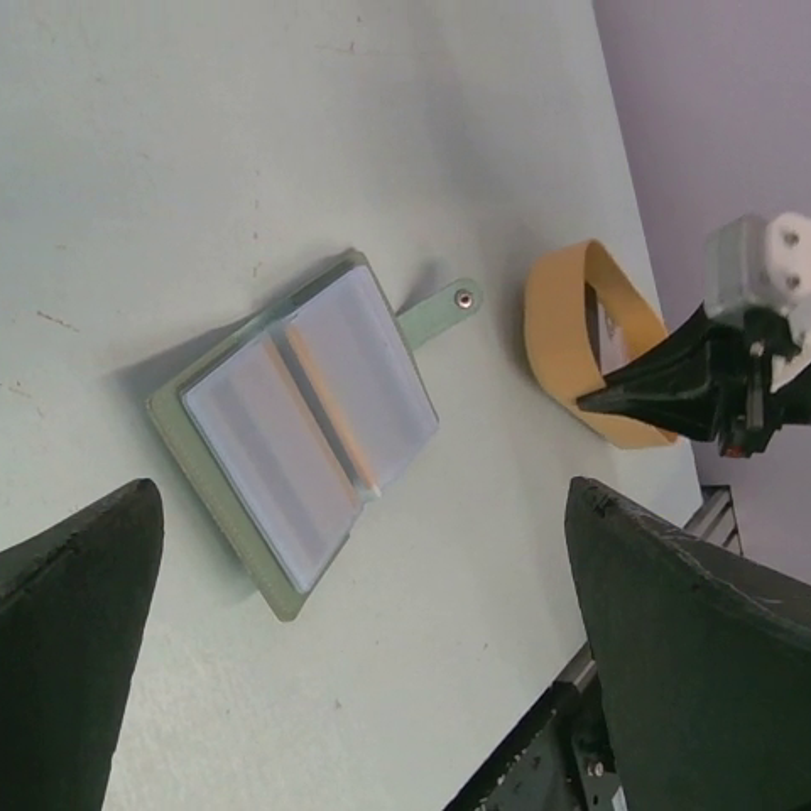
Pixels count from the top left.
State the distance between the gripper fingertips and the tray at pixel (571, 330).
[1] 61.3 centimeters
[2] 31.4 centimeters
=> [2]
